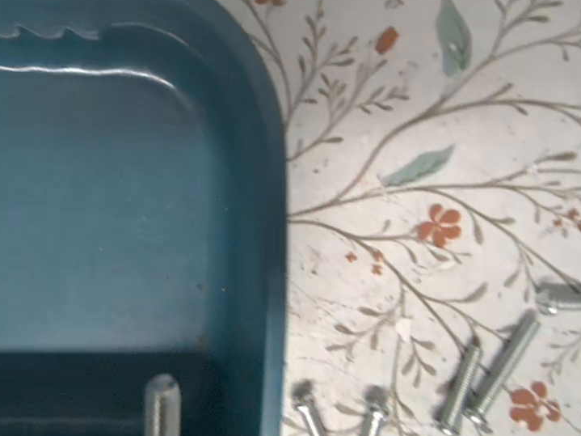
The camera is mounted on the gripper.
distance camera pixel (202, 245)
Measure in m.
about 0.211 m
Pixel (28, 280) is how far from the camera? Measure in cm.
about 20.0 cm
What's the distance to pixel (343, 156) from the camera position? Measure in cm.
about 22.1 cm
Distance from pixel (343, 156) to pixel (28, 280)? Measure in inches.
about 5.2 in
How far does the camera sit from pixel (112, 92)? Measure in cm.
about 20.2 cm
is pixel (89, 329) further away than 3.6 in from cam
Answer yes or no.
yes
